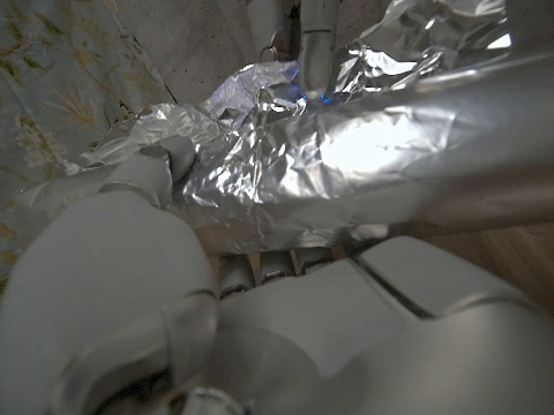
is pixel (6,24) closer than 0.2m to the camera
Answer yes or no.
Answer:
no
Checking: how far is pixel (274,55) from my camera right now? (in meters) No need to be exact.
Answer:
It's roughly 0.17m from the lens.
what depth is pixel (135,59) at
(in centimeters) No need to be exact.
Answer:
It's about 70cm away.
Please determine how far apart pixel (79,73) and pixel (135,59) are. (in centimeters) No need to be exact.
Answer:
I'd say 24cm.
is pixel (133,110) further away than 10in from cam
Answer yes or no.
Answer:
yes
